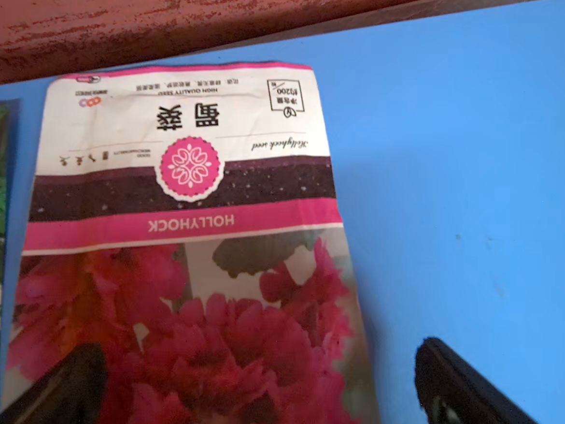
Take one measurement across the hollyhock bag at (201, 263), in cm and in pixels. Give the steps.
True size ≈ 11.1 cm
Edges: (21, 263), (349, 263)
Apparent size = 349 - 21 = 328 px
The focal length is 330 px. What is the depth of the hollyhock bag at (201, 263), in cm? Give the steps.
Depth = focal length * true size / apparent size = 330 * 11.1 / 328 = 11.2 cm
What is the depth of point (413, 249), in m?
0.12
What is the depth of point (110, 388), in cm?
9.7
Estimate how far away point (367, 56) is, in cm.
15.1
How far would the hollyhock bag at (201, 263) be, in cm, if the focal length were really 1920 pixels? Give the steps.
Depth = focal length * true size / apparent size = 1920 * 11.1 / 328 = 65.0 cm
